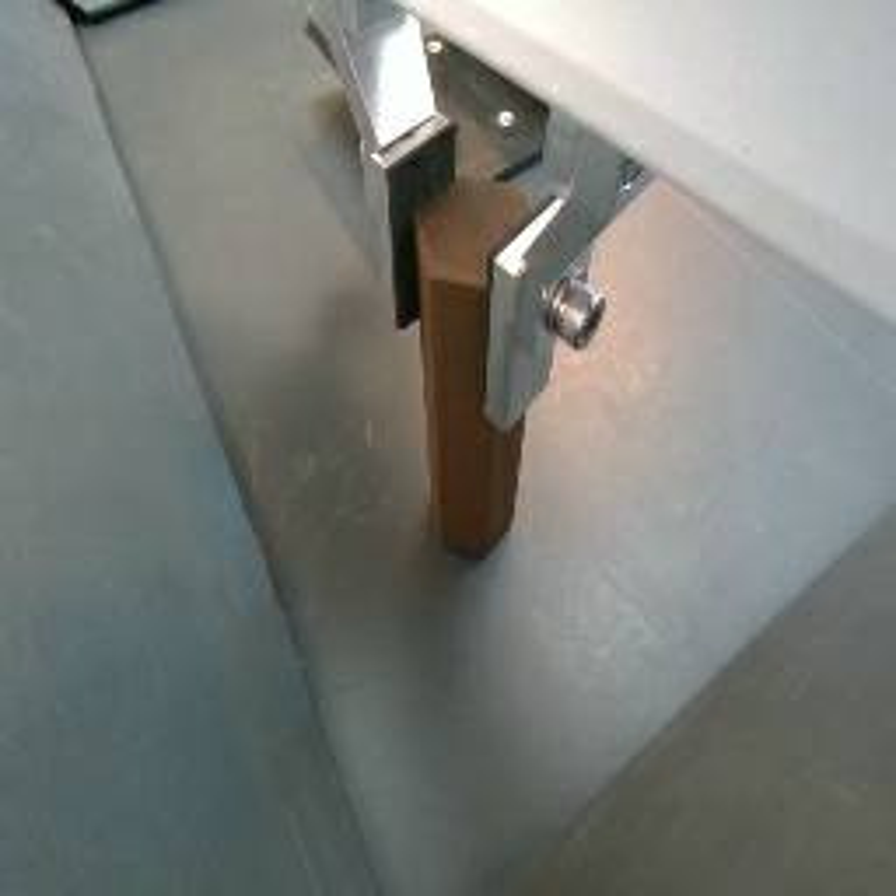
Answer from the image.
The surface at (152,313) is 0.021 m above the tabletop.
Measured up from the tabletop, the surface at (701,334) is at 0.000 m.
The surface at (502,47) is 0.144 m above the tabletop.
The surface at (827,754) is 0.039 m above the tabletop.
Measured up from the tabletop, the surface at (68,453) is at 0.052 m.
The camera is 0.188 m above the tabletop.
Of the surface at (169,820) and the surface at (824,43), the surface at (824,43) is higher.
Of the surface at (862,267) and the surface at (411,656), the surface at (862,267) is higher.
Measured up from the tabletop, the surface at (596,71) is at 0.147 m.
